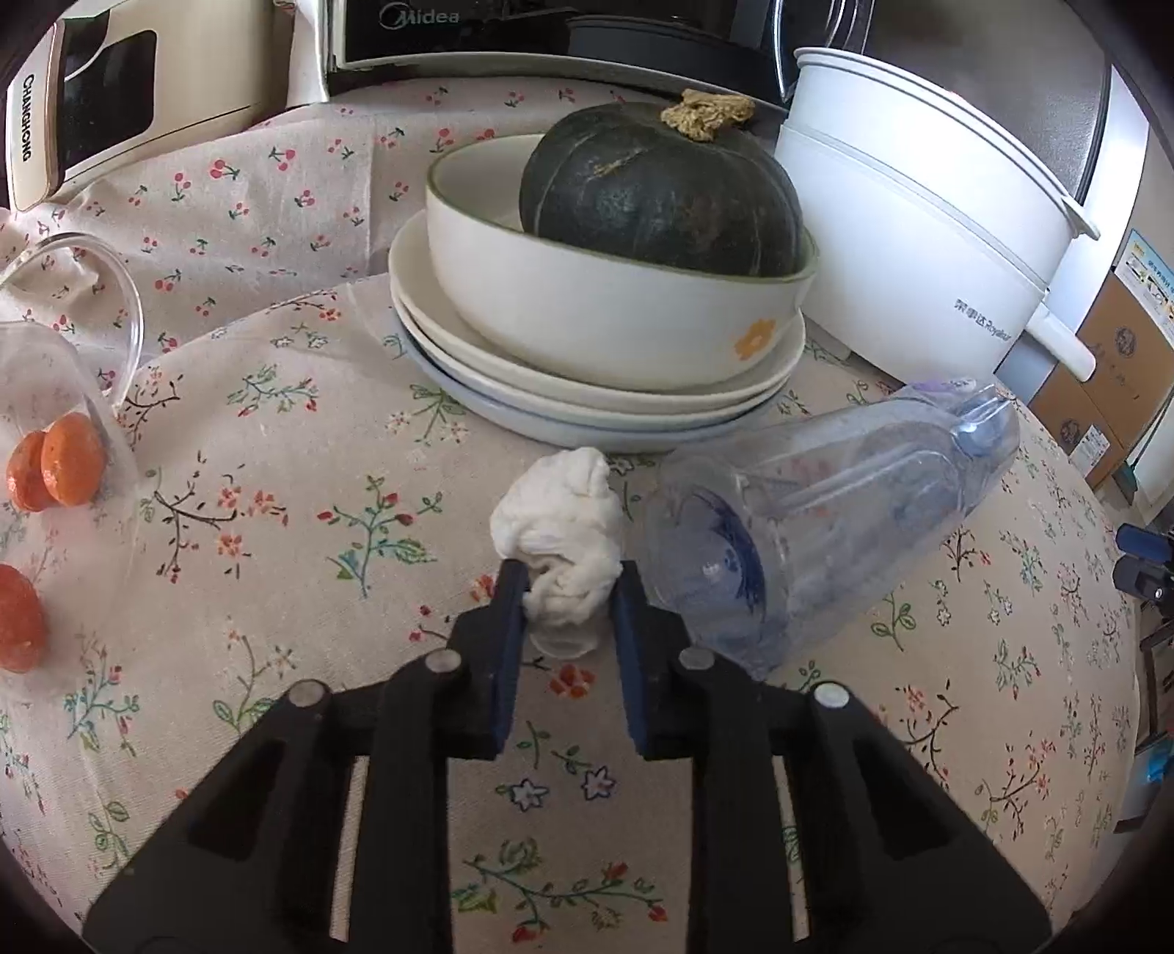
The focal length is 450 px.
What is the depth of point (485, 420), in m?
0.160
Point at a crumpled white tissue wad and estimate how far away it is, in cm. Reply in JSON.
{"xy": [562, 536], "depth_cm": 10.9}
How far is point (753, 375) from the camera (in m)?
0.137
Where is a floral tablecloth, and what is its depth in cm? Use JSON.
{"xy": [294, 470], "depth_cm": 13.8}
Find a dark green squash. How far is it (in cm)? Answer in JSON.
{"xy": [661, 199], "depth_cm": 10.3}
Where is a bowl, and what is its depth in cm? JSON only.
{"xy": [610, 309], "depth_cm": 11.3}
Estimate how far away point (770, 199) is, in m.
0.110
